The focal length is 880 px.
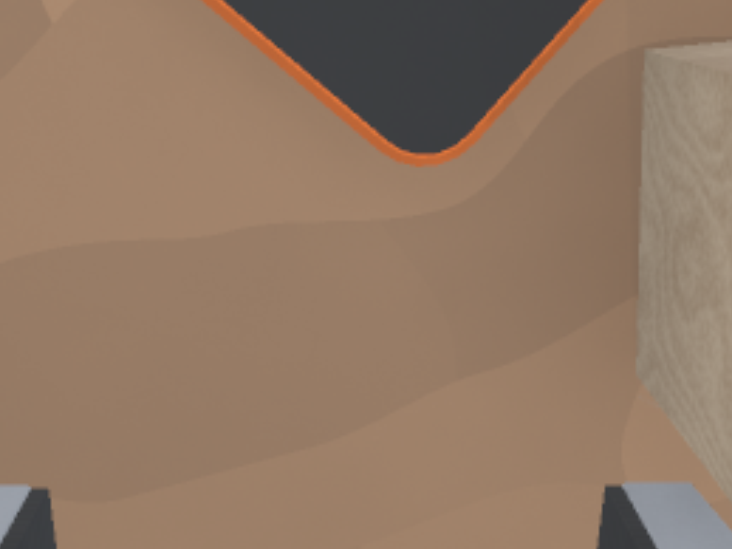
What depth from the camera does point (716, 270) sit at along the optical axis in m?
0.110

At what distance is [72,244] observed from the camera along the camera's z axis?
0.135m

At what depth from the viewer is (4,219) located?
13.3 centimetres

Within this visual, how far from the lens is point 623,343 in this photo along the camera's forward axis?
0.144m

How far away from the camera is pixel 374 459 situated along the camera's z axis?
5.89 inches

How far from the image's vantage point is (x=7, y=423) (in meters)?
0.144

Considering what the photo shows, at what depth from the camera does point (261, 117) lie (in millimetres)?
129

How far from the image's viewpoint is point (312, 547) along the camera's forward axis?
0.155 meters

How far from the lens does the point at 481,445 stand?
14.9cm
